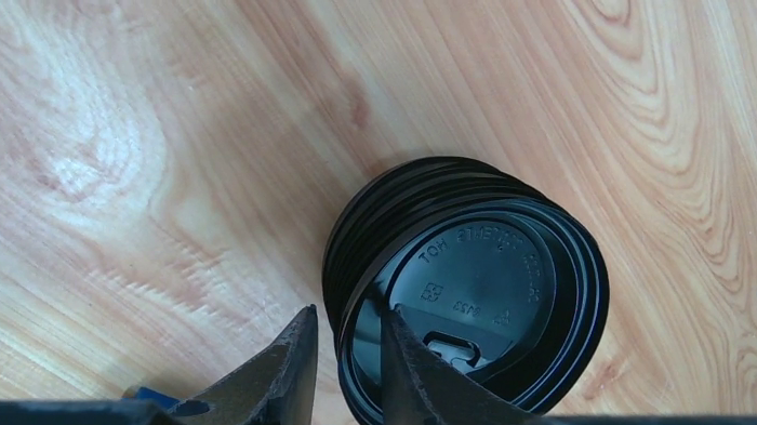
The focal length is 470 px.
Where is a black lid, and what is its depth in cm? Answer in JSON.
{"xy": [454, 246], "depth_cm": 14.9}
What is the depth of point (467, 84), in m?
0.18
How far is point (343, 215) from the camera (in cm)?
17.6
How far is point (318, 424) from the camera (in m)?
0.22
